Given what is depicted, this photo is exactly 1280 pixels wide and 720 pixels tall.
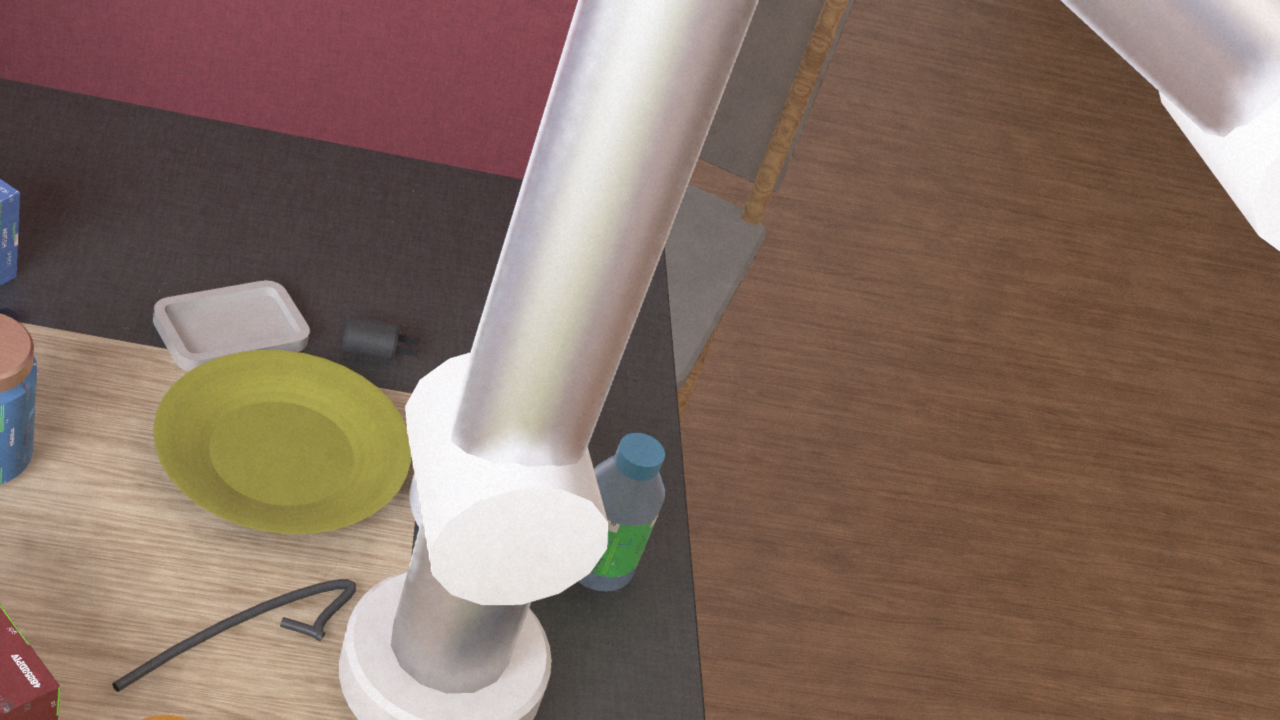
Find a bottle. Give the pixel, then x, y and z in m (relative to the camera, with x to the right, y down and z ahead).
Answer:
[627,508], at (-0.008, 0.095, 1.092)

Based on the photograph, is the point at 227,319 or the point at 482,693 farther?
the point at 227,319

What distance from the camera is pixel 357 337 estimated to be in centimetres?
123.2

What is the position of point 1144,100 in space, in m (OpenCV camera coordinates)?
(1.169, -0.602, 3.960)

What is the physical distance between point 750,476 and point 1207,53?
1.955m

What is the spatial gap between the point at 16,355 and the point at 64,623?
162mm

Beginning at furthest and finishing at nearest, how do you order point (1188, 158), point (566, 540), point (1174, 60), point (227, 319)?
point (1188, 158) > point (227, 319) > point (566, 540) > point (1174, 60)

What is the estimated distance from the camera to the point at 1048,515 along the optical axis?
279.0 cm

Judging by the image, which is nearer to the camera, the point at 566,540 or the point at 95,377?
the point at 566,540

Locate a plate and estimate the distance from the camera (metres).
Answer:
(282, 441), 1.158 metres

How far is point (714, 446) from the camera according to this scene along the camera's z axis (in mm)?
2695

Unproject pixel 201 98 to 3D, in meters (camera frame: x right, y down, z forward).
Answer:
(-0.357, -0.213, 1.391)

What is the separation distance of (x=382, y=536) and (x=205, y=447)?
13.3cm

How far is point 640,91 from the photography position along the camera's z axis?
0.731m

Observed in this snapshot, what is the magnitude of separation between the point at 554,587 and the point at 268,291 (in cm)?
43.7

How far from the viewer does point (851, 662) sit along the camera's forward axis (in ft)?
8.002

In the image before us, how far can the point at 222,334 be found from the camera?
121.9 centimetres

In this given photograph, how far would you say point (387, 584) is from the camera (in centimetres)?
105.2

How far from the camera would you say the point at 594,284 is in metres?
0.800
